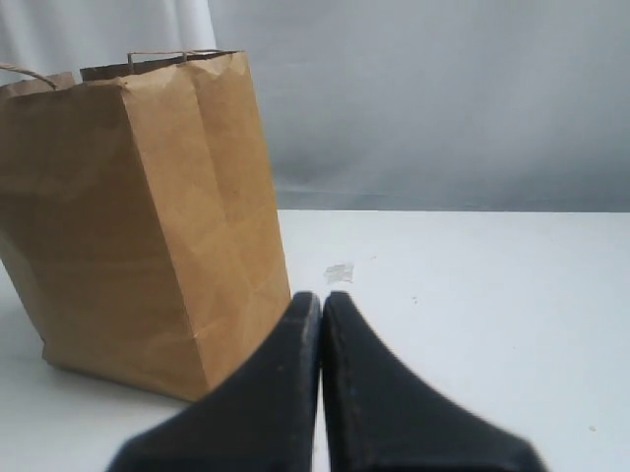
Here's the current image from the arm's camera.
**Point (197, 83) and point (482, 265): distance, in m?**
~0.376 m

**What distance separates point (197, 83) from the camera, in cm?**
~37.6 cm

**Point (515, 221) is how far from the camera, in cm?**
~65.4 cm

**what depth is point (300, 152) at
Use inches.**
~36.5 in

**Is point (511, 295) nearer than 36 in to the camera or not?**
yes

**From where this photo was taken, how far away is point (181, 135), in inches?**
~14.3 in

